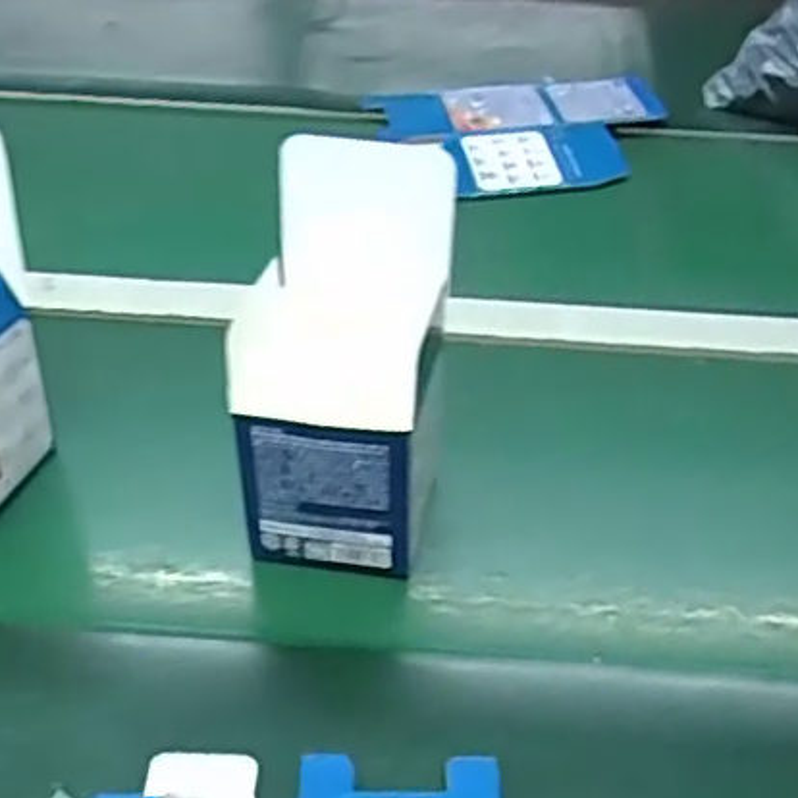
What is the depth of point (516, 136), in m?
0.88
